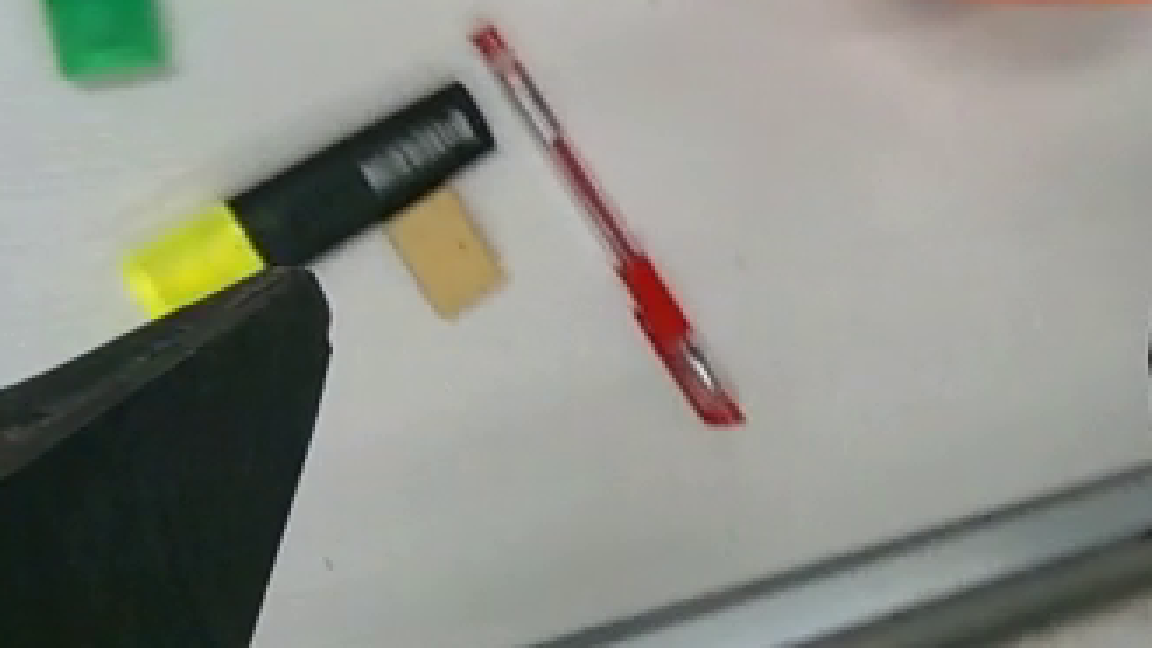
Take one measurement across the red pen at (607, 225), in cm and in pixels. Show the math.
Real size ≈ 14.7 cm
Endpoints: (490, 25), (725, 427)
Size in pixels = √((725 - 490)² + (427 - 25)²) = 466 px
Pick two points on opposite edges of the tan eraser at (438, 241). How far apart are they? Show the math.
Real size ≈ 3.3 cm
Endpoints: (414, 204), (474, 298)
Size in pixels = √((474 - 414)² + (298 - 204)²) = 112 px
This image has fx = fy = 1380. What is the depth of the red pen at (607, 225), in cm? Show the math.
Depth = focal length · real size / size in pixels = 1380 · 14.7 / 466 = 43.5 cm
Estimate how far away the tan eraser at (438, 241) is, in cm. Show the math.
Depth = focal length · real size / size in pixels = 1380 · 3.3 / 112 = 40.7 cm
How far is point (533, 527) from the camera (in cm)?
42.0
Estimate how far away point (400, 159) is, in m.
0.39
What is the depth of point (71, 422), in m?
0.10
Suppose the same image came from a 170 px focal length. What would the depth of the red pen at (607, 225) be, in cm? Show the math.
Depth = focal length · real size / size in pixels = 170 · 14.7 / 466 = 5.4 cm
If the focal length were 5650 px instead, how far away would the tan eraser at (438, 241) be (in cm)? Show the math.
Depth = focal length · real size / size in pixels = 5650 · 3.3 / 112 = 166.5 cm
